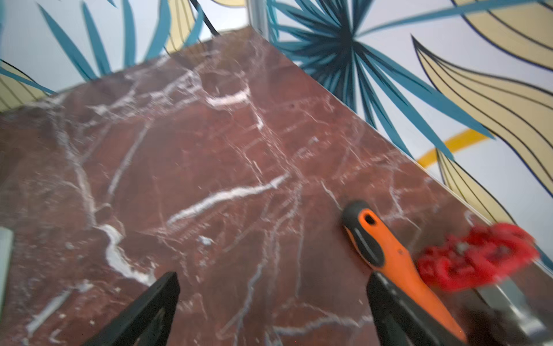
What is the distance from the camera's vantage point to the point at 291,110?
0.27 metres

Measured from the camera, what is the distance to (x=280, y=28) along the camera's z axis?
0.40 metres

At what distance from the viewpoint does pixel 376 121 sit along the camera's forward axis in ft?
0.97

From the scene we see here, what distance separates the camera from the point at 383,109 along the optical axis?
0.904 feet

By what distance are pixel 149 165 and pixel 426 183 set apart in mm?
308

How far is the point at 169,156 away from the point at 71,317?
0.16 metres

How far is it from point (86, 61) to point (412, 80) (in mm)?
528

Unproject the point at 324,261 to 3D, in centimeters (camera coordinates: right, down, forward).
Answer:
(4.5, 7.3, 16.6)

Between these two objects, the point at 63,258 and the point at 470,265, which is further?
the point at 63,258

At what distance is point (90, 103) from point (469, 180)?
53.3 centimetres

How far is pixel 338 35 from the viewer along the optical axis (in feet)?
0.93

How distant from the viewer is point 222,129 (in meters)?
0.26

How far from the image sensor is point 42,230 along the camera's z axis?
20.1 centimetres

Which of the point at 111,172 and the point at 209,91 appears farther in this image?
the point at 209,91

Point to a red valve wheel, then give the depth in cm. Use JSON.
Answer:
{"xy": [475, 257], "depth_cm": 11.2}

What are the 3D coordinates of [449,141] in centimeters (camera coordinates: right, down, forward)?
(20.1, -3.0, 21.9)

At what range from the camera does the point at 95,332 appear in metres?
0.15
